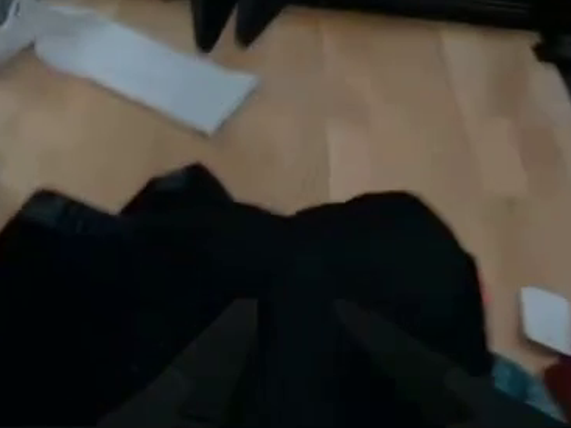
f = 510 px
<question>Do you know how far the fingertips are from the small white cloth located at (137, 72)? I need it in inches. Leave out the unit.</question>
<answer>16.8</answer>
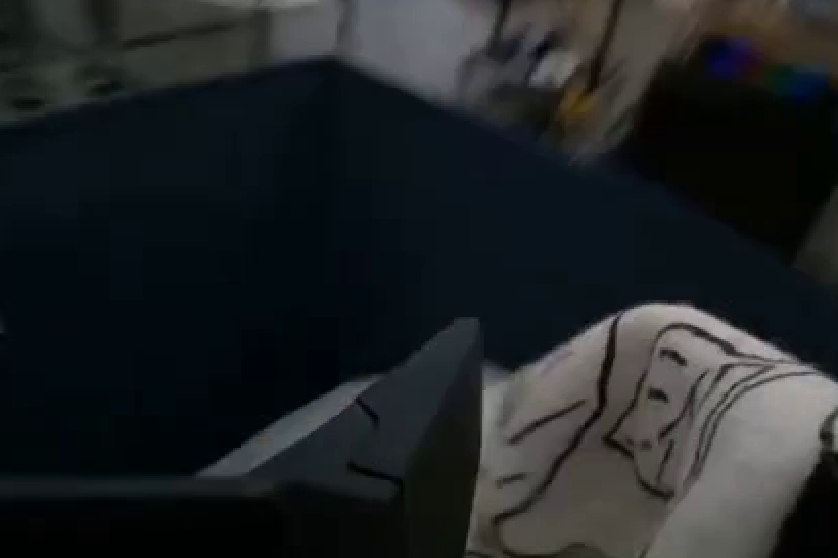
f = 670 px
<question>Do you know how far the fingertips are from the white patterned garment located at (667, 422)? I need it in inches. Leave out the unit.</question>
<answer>0.8</answer>
